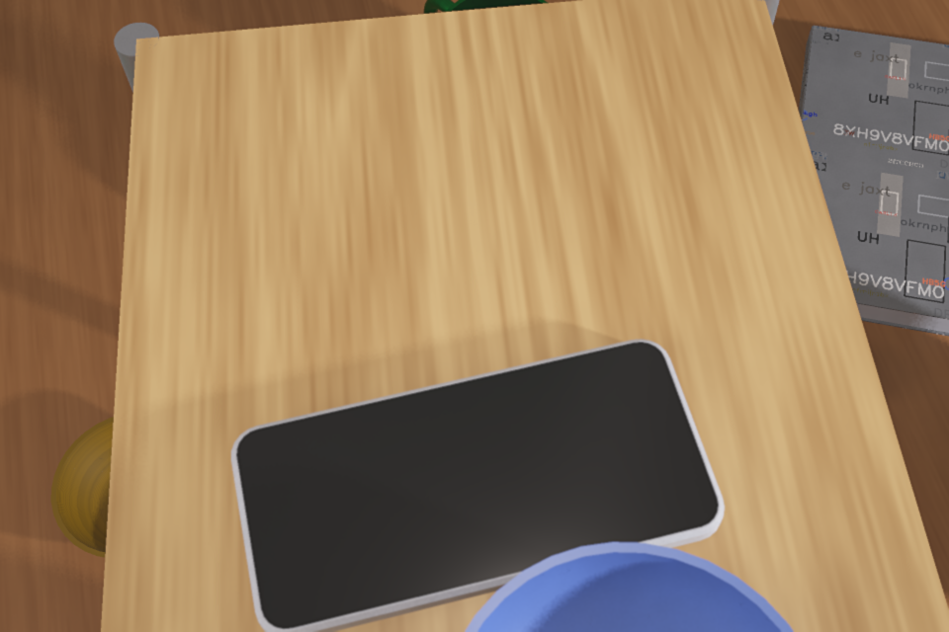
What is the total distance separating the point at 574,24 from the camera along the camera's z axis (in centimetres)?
49.8

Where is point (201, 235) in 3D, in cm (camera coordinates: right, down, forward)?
(-10.1, -3.0, 44.8)

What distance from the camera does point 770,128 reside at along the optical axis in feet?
1.53

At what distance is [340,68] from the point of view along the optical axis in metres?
0.49

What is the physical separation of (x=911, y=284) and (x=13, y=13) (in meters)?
0.69

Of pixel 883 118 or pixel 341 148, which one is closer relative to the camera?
pixel 341 148

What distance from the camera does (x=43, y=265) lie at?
81.4 cm

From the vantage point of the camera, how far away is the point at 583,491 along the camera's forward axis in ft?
1.26

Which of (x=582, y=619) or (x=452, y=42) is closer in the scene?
(x=582, y=619)

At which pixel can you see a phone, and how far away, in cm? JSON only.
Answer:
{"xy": [467, 486], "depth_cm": 38.6}

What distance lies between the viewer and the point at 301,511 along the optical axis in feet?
1.26

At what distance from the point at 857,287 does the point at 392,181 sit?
414mm

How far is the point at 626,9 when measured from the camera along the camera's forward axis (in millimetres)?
501

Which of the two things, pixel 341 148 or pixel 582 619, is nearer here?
pixel 582 619

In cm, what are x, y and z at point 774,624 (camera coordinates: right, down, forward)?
(8.4, 8.6, 33.9)

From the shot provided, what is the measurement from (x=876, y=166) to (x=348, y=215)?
19.21 inches

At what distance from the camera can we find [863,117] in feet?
2.75

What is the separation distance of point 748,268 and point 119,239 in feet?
1.70
